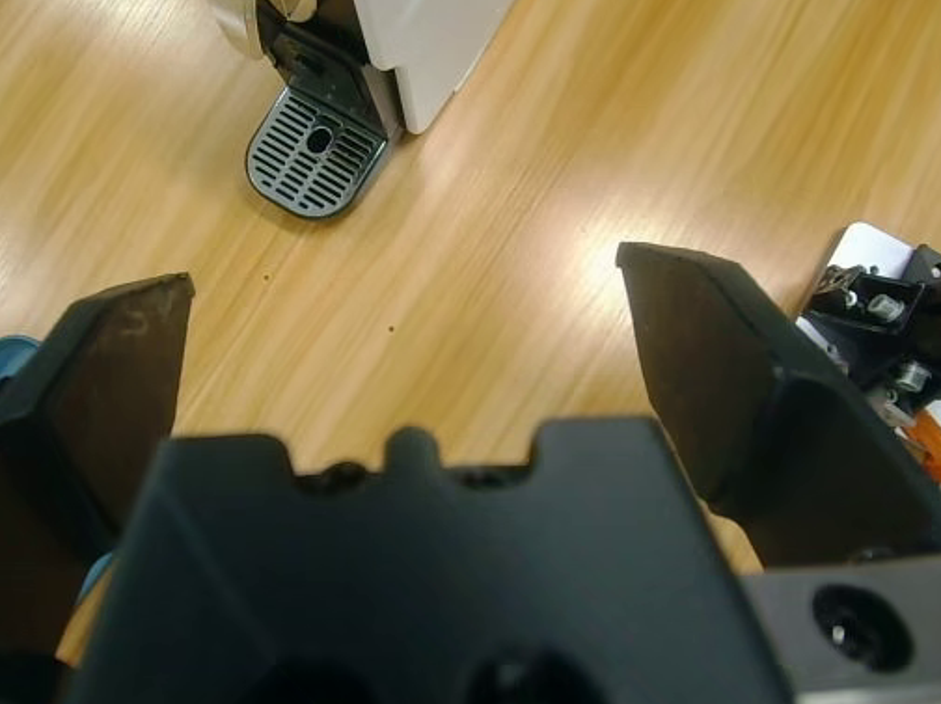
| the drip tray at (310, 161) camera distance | 37.2 centimetres. |
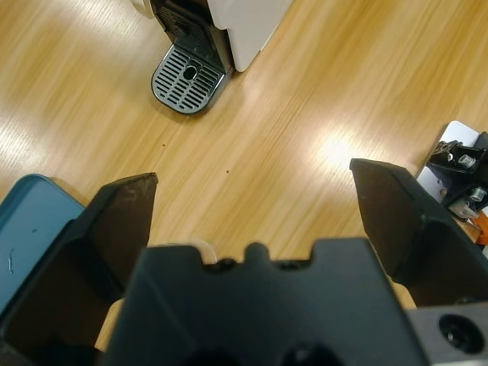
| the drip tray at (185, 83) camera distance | 32.9 centimetres. |
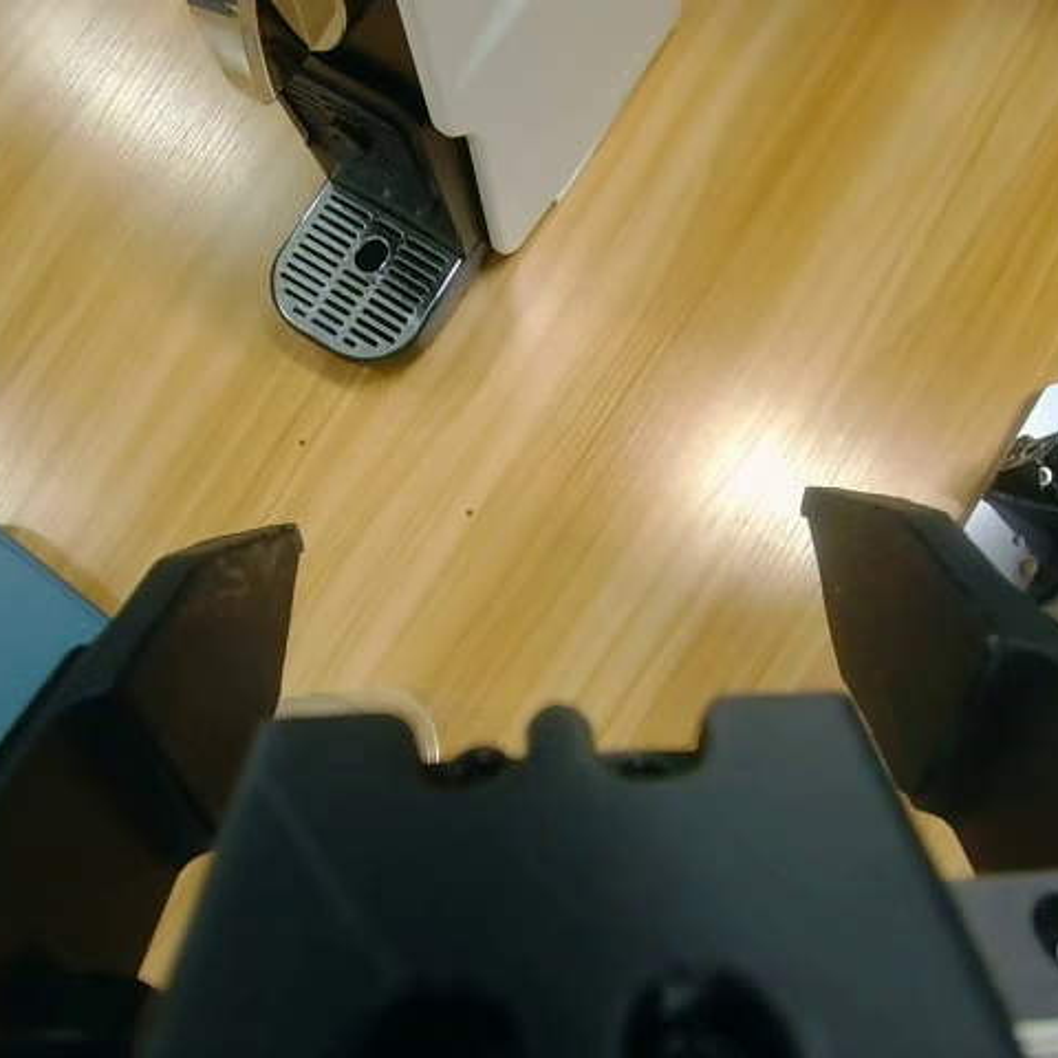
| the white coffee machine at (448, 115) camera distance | 23.5 centimetres. |
